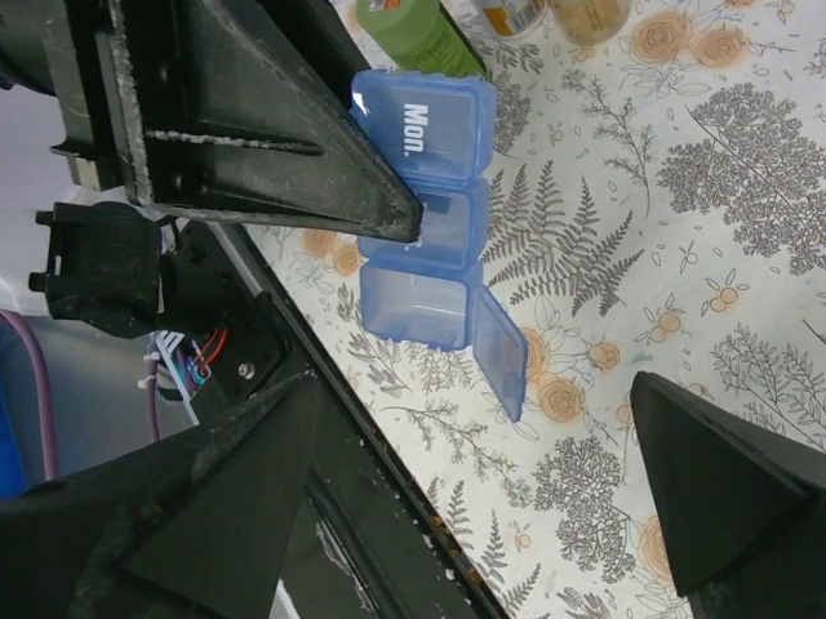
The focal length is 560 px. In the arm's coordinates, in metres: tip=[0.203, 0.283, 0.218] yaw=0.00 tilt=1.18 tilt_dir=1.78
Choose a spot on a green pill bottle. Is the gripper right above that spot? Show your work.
Green pill bottle: at (409, 26)
Where the gripper would land: (506, 392)
Gap right in the image ≈ -0.100 m
Gap up in the image ≈ 0.242 m
Image right, in the arm's axes = (cos(yaw), sin(yaw)) = (cos(0.00), sin(0.00)) = (1.000, 0.000)
Image up, in the arm's axes = (-sin(yaw), cos(yaw)) = (0.000, 1.000)
Move = gap right × image right + gap up × image up = -0.100 × (1.000, 0.000) + 0.242 × (0.000, 1.000) = (-0.100, 0.242) m
Target = tip + move = (0.203, 0.283) + (-0.100, 0.242) = (0.103, 0.525) m
Length of the move = √((-0.100)² + 0.242²) = 0.262 m
Lined up (within 0.02 m)? 0.262 ≥ 0.02, so no
